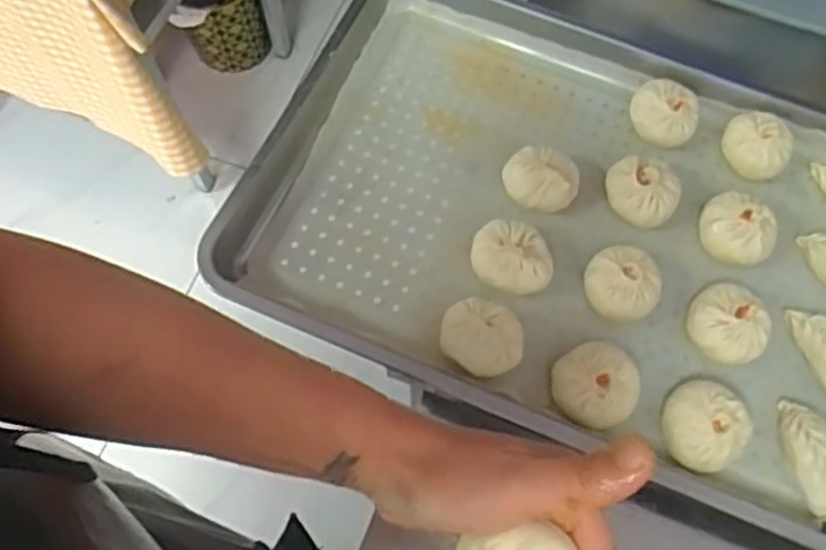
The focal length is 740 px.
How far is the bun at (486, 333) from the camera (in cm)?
60.2
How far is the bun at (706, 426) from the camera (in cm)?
57.7
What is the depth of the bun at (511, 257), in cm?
63.7
